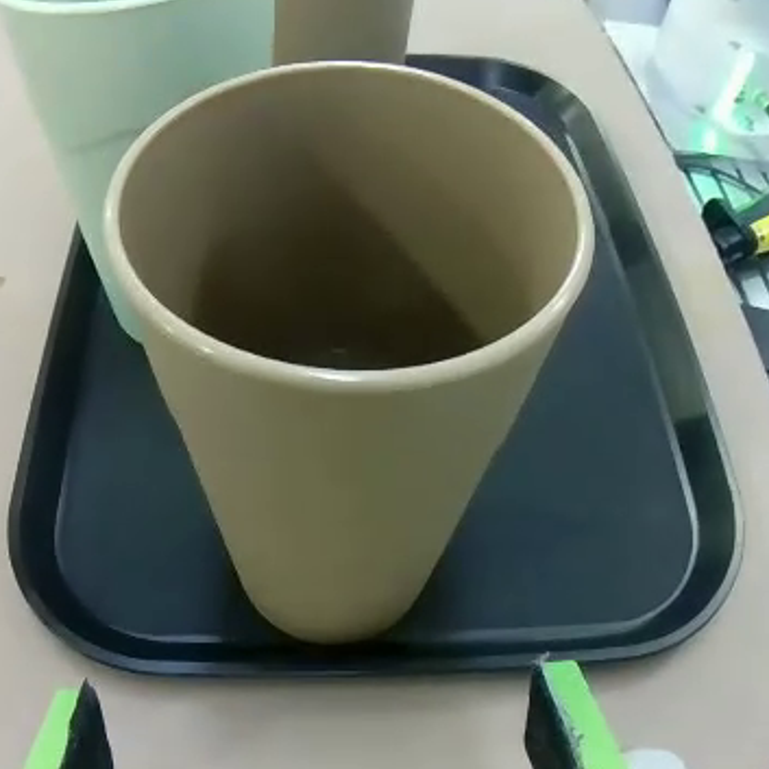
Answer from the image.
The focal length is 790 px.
Q: If the two objects switched spots, which would shift right in the camera's view, the tan cup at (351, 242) or the pale mint-green tumbler?
A: The pale mint-green tumbler.
Q: Swinging the camera right or left: which one points it more at the pale mint-green tumbler?
A: Left.
Q: Rotating the image by a half turn, which half holds the tray at (593, 545), right or left?
A: Left.
Q: In image coordinates where y increases downward, which object has the smaller y value: the pale mint-green tumbler or the tan cup?
A: The pale mint-green tumbler.
Q: Suppose the lens faces south horizontally: is the tray at (593, 545) more to the east or west of the image centre?
A: West.
